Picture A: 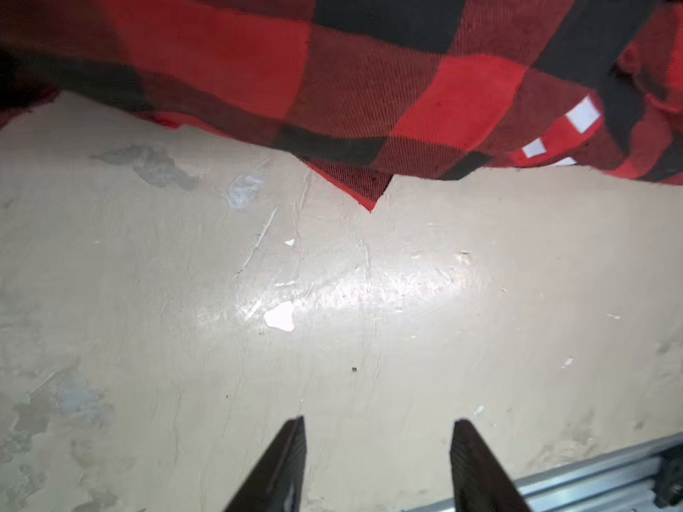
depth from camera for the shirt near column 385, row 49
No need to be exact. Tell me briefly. It's 4 in away.
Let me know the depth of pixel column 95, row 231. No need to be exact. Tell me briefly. Estimated at 7 in.
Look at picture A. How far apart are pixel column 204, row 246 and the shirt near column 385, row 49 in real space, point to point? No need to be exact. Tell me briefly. Around 5 in, point to point.
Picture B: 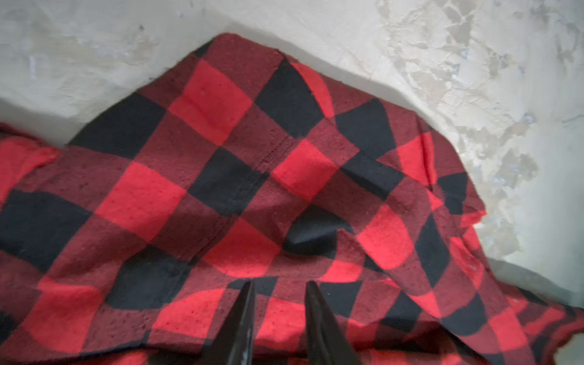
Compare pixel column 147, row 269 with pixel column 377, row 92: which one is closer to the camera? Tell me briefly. I'd say pixel column 147, row 269.
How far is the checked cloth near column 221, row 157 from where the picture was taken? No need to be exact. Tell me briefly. It's 5 in away.
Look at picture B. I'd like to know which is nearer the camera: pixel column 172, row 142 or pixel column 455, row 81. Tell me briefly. Closer: pixel column 172, row 142
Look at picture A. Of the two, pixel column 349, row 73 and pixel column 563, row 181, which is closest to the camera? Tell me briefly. Pixel column 349, row 73 sits closer.
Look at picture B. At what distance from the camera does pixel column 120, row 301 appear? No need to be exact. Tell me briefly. It's about 5 in away.
